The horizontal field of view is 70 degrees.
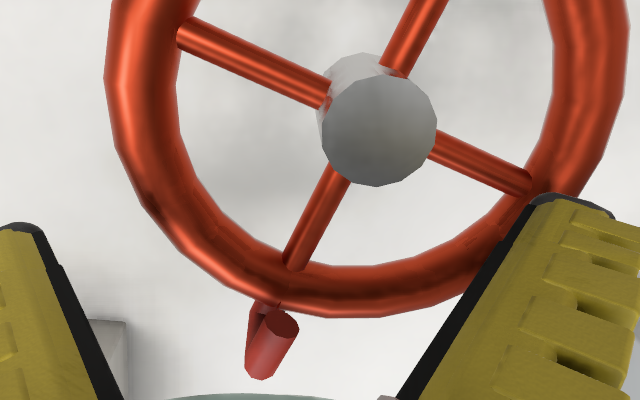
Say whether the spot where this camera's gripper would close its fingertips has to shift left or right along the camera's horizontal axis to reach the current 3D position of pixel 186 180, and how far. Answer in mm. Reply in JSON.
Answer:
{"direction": "left", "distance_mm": 25}

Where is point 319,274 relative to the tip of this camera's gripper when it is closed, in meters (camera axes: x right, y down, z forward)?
(0.008, 0.007, 0.014)

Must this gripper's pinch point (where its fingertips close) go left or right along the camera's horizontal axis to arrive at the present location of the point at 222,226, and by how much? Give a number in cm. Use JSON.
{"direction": "left", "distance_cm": 1.8}

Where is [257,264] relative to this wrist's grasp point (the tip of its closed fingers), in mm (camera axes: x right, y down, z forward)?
(-9, 3, 8)

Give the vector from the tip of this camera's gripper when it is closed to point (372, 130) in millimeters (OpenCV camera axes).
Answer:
(20, -30, -16)

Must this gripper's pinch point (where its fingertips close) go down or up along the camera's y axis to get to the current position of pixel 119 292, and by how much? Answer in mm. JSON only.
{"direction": "down", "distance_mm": 36}

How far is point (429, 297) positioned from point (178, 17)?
9.7 cm

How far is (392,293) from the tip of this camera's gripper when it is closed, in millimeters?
34

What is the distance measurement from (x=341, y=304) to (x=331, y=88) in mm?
61

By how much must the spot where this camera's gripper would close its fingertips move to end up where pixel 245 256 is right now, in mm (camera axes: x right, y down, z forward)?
(-12, 1, 7)

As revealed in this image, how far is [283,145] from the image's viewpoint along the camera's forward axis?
21.6cm

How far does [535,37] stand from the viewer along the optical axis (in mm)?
201

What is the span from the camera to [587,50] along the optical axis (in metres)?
0.103

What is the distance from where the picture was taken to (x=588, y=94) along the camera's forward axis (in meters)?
0.108

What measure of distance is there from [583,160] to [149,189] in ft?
0.353

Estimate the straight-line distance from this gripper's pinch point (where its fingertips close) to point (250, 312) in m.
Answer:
0.031

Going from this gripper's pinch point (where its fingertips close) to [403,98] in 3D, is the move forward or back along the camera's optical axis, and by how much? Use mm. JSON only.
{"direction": "back", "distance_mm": 19}

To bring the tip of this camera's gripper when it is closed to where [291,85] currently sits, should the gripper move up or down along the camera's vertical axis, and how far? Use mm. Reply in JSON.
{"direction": "up", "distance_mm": 41}

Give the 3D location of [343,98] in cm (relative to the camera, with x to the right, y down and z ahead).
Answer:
(0.5, -2.2, 9.7)

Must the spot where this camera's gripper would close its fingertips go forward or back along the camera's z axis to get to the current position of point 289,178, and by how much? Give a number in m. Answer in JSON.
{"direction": "forward", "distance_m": 0.107}
